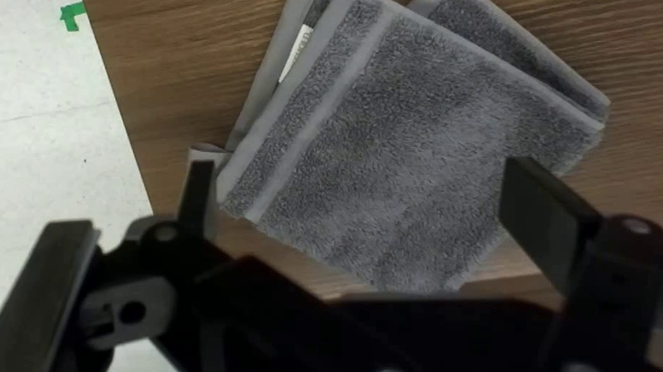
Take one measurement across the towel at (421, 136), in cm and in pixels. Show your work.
True size ≈ 17.2 cm
Endpoints: (337, 266), (480, 46)
Apparent size = √((480 - 337)² + (266 - 46)²) = 262 px
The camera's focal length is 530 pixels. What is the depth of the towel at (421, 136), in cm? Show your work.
Distance = focal length × true size / apparent size = 530 × 17.2 / 262 = 34.8 cm
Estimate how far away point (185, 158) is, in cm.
37.4
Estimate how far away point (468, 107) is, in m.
0.312
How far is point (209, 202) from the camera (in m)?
0.132
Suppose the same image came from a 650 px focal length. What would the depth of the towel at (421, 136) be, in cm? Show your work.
Distance = focal length × true size / apparent size = 650 × 17.2 / 262 = 42.7 cm
